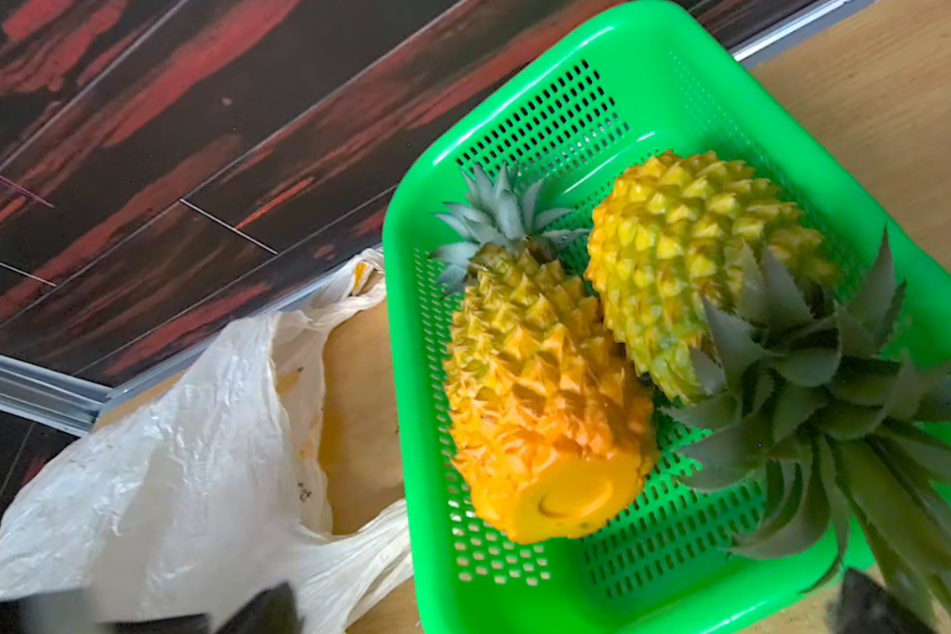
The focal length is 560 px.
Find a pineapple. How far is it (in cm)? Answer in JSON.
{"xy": [551, 404], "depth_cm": 26.7}
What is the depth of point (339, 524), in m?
0.453
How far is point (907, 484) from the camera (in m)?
0.160
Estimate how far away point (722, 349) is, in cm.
18.9
